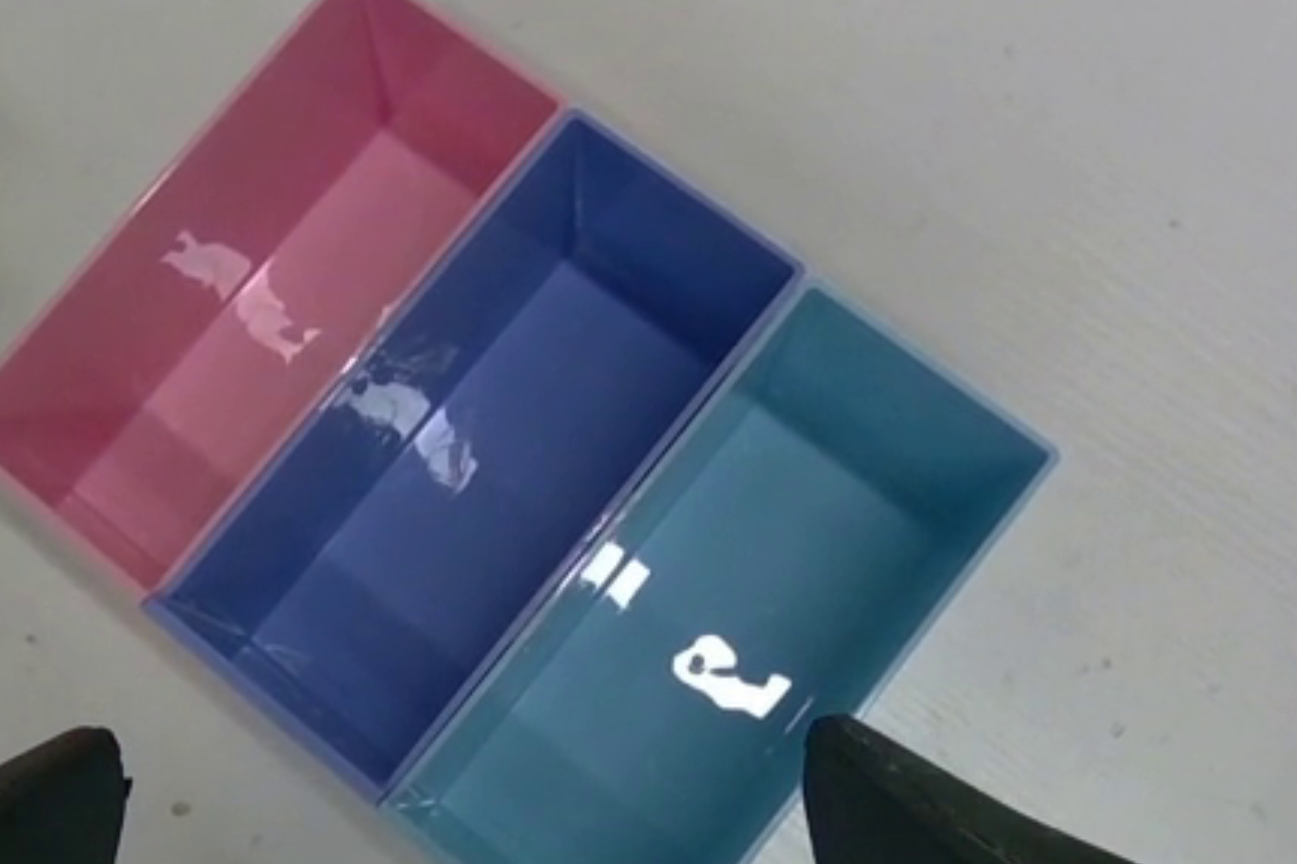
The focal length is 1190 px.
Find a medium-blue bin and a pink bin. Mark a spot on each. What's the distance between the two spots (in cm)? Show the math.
Medium-blue bin: pixel (621, 766), depth ≈ 33.9 cm
Pink bin: pixel (311, 203), depth ≈ 37.2 cm
Offset across the image ≈ 19.6 cm
Depth offset = 37.2 - 33.9 = 3.3 cm
Straight-line distance = √(offset across the image² + depth offset²) = √(19.6² + 3.3²) = 19.9 cm
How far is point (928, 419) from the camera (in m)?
0.30
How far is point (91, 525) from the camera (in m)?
0.36
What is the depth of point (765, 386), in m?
0.34
